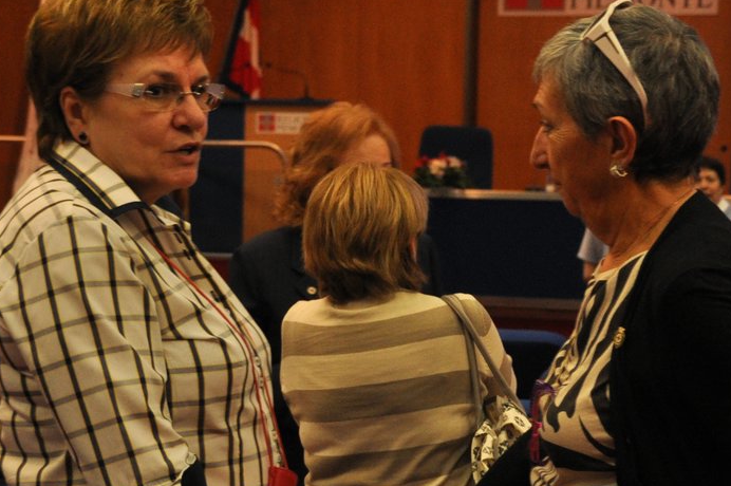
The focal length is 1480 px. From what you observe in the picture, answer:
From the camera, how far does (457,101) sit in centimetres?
1115

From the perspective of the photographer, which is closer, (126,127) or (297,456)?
(126,127)

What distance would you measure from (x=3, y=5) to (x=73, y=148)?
9.89 metres

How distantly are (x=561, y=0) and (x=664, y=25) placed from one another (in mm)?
9440

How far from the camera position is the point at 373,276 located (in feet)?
8.46

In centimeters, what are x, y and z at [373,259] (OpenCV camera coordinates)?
(1, 3, 258)

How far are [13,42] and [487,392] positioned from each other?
910 centimetres

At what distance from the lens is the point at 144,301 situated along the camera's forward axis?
153cm

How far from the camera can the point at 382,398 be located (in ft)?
8.34

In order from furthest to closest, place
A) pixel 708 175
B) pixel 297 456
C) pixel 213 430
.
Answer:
pixel 708 175 → pixel 297 456 → pixel 213 430

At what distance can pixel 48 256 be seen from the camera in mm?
1504

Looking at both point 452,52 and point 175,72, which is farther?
point 452,52

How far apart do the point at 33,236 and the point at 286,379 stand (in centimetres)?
113

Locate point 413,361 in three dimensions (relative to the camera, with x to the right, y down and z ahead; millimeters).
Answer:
(82, 205, 2542)

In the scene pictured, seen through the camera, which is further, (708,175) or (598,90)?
(708,175)

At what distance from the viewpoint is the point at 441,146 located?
31.9 ft

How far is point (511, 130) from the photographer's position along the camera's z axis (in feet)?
36.3

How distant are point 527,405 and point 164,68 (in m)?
2.46

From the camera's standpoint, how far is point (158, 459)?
1.47 metres

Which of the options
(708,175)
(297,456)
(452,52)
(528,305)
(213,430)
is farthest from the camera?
(452,52)

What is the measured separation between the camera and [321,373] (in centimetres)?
258

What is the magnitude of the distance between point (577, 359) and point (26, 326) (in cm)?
67

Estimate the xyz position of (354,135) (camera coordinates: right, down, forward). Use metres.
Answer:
(-0.03, -0.25, 3.45)
